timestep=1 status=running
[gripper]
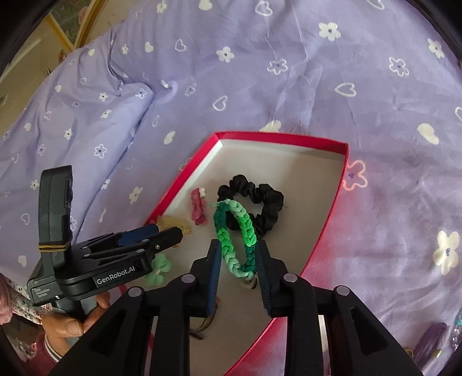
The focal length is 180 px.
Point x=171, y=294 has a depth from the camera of 6.5 centimetres.
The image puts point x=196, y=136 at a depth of 33.2 centimetres.
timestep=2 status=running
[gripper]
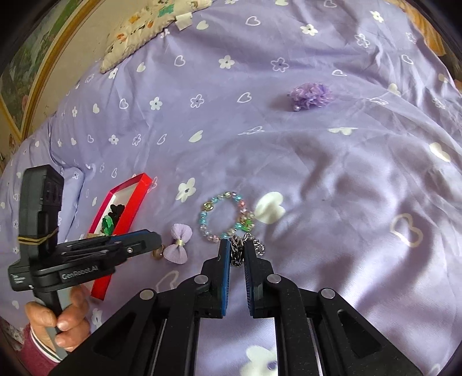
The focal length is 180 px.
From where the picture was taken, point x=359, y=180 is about 14.3 centimetres away.
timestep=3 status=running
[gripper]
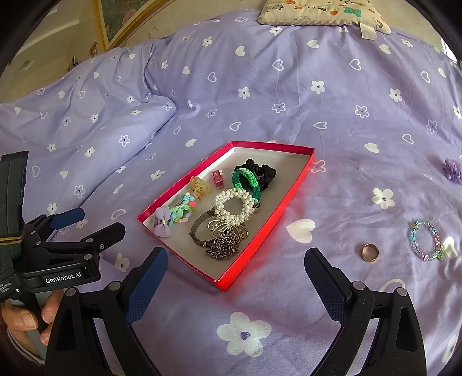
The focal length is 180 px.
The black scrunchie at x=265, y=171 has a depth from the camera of 29.9 centimetres.
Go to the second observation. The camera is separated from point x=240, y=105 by 35.9 centimetres.
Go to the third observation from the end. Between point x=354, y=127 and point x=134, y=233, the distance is 30.7 centimetres.
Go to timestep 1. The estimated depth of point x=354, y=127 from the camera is 17.4 centimetres.
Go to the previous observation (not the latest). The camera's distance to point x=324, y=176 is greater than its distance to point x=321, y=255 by 4.8 centimetres.
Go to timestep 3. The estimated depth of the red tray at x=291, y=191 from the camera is 24.0 centimetres.
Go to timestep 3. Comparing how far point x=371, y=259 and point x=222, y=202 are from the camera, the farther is point x=222, y=202.
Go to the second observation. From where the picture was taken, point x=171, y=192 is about 29.3 centimetres away.
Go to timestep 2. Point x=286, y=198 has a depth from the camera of 17.8 centimetres.
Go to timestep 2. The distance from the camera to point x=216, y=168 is 26.3 centimetres.
